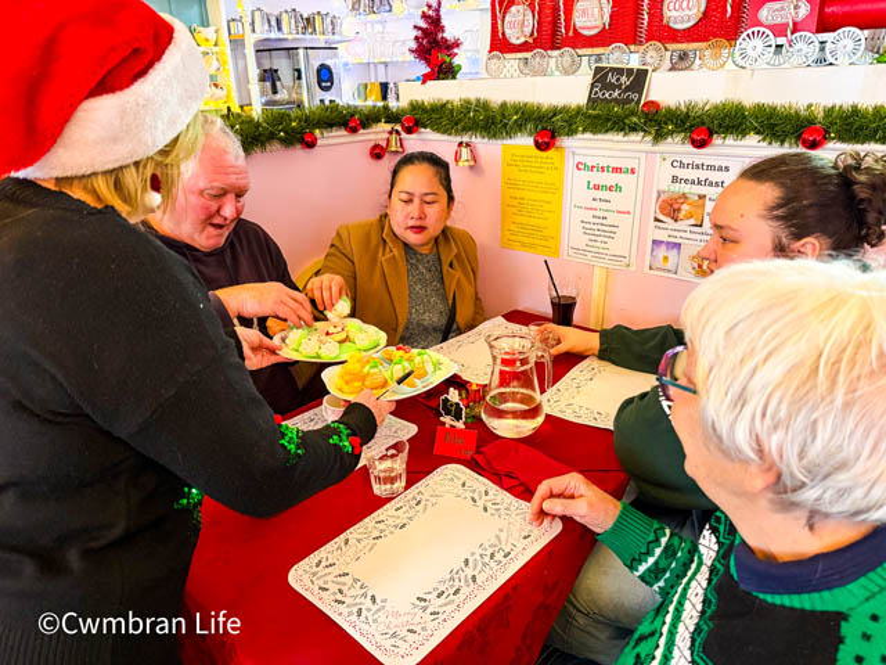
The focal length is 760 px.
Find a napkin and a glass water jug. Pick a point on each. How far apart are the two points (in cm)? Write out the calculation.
Napkin: at (517, 466), depth ≈ 145.0 cm
Glass water jug: at (515, 385), depth ≈ 155.7 cm
Gap in the image plane ≈ 14.7 cm
Depth gap = 155.7 - 145.0 = 10.7 cm
Total distance = √(gap in the image plane² + depth gap²) = √(14.7² + 10.7²) = 18.2 cm
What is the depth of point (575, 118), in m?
2.07
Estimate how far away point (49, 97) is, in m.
0.97
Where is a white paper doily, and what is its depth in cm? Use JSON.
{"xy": [594, 392], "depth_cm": 176.4}
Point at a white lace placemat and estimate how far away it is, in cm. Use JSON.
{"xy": [381, 435], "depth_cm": 158.6}
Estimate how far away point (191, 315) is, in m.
1.01
